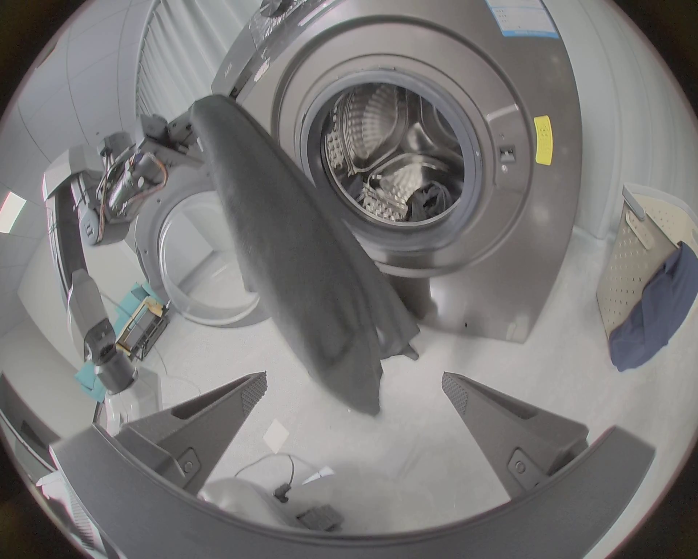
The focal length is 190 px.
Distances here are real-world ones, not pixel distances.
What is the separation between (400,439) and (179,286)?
2.139ft

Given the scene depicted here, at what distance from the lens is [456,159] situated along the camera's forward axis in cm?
40.8

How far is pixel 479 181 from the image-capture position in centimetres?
20.0

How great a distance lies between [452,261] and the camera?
0.32 m

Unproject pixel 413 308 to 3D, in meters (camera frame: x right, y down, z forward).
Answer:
(0.173, 0.079, 0.497)

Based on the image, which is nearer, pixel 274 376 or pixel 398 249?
pixel 398 249

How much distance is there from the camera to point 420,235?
33.9 centimetres

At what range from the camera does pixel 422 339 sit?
526 mm

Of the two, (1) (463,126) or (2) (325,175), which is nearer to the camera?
(1) (463,126)

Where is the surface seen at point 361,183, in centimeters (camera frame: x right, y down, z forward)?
(4.2, -32.8, 60.8)

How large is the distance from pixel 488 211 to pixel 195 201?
0.52m

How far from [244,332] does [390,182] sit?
0.99 metres

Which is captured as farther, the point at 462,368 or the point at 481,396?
the point at 462,368

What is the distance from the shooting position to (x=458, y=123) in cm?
16.3

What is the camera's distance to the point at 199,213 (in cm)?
31.7

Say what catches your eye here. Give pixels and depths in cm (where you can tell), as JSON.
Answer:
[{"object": "white paper square", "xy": [277, 436], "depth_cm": 46.4}, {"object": "thin dark cable", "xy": [292, 476]}]

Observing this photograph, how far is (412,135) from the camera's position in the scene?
41.6cm

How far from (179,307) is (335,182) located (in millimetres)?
519
